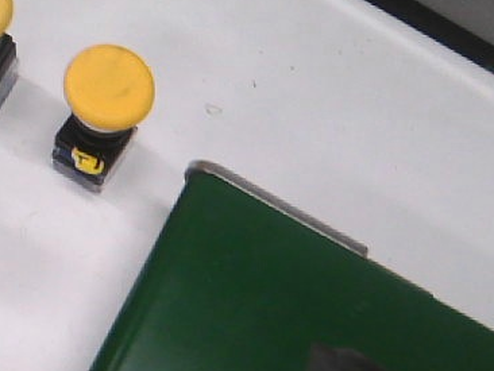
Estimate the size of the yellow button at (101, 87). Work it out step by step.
True size ≈ 3.6 cm
Opposite edges: (65, 87), (153, 87)
Apparent size = 153 − 65 = 88 px
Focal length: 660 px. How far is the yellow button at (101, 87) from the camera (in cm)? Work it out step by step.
Distance = focal length × true size ÷ apparent size = 660 × 3.6 ÷ 88 = 27.0 cm
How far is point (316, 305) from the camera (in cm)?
26.6
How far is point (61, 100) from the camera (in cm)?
34.7
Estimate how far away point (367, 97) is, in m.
0.383
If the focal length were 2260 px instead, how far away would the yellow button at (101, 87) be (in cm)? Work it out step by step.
Distance = focal length × true size ÷ apparent size = 2260 × 3.6 ÷ 88 = 92.5 cm
